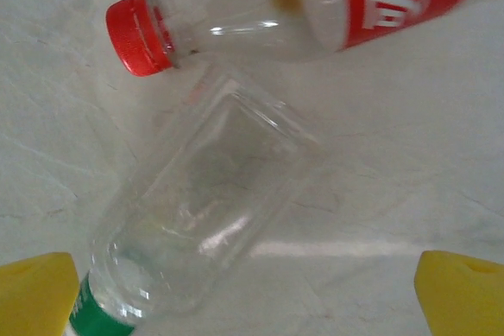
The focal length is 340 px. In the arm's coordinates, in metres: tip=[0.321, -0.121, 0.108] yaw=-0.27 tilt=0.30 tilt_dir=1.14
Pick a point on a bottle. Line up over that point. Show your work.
Bottle: at (235, 155)
Spot straight below the gripper: (236, 180)
Offset right in the picture ≈ 0.000 m
Offset up in the picture ≈ 0.014 m
Picture right, in the arm's axes = (cos(yaw), sin(yaw)) = (cos(-0.27), sin(-0.27)) = (0.964, -0.267)
Picture up, in the arm's axes = (-sin(yaw), cos(yaw)) = (0.267, 0.964)
Move = offset right × picture right + offset up × picture up = 0.000 × (0.964, -0.267) + 0.014 × (0.267, 0.964) = (0.004, 0.013) m
Goal = tip + move = (0.321, -0.121) + (0.004, 0.013) = (0.325, -0.108) m
Length of the move = √(0.004² + 0.013²) = 0.014 m
Lined up before moving (within 0.02 m)? 0.014 < 0.02, so yes
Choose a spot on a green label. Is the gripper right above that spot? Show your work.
Green label: at (97, 328)
Spot straight below the gripper: (236, 180)
Offset right in the picture ≈ -0.061 m
Offset up in the picture ≈ -0.052 m
Picture right, in the arm's axes = (cos(yaw), sin(yaw)) = (cos(-0.27), sin(-0.27)) = (0.964, -0.267)
Picture up, in the arm's axes = (-sin(yaw), cos(yaw)) = (0.267, 0.964)
Move = offset right × picture right + offset up × picture up = -0.061 × (0.964, -0.267) + (-0.052) × (0.267, 0.964) = (-0.073, -0.034) m
Goal = tip + move = (0.321, -0.121) + (-0.073, -0.034) = (0.248, -0.155) m
Length of the move = √((-0.073)² + (-0.034)²) = 0.081 m
Lined up (within 0.02 m)? 0.081 ≥ 0.02, so no
